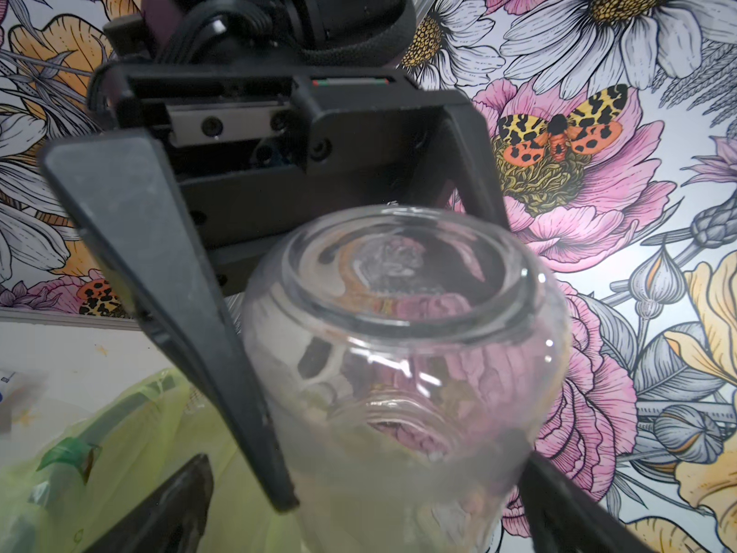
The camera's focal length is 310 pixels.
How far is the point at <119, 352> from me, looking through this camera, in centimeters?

Roughly 47.8 cm from the viewpoint.

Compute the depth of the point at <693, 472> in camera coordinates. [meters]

0.307 m or so.

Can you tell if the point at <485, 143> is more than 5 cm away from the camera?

Yes

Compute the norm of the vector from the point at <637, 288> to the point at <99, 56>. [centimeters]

~68.3 cm

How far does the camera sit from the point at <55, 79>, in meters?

0.362 m.

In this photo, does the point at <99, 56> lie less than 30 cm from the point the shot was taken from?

No

